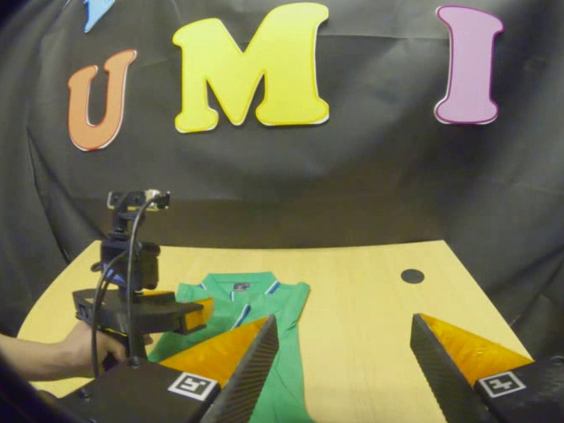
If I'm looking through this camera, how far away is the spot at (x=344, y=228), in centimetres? 63.5 cm
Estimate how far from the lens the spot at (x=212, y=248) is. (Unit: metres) 0.715 m
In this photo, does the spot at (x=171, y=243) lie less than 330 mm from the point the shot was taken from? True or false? False
